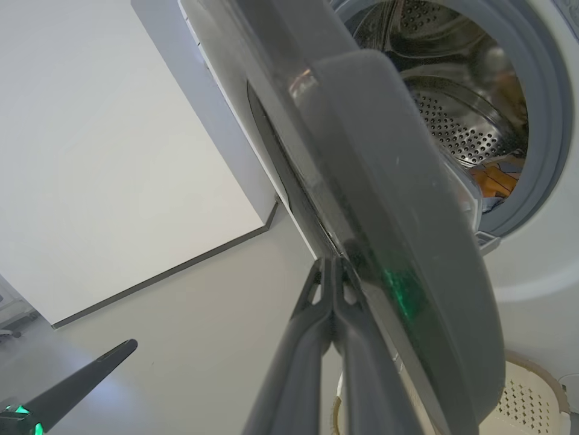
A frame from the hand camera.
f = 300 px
Give me the depth of pixel [52, 22]. Roughly is fine.

1.3 m

Tell me the distance from the camera to pixel [144, 292]. Roughly is fine.

1.7 m

Which is more close to camera, pixel [17, 310] or pixel [540, 50]?

pixel [540, 50]

Roughly how far is pixel [17, 310] from pixel [52, 232] in the actual scene? Roughly is fine.

0.9 m

how far away is pixel [9, 191] from the camera in this shot
Roughly is fine.

1.6 m

How far are pixel [144, 292] and pixel [114, 170] from each other? Roughly is fine.

0.7 m

Find the distance between pixel [52, 232] and the camera. Roughly is fine.

1.7 m

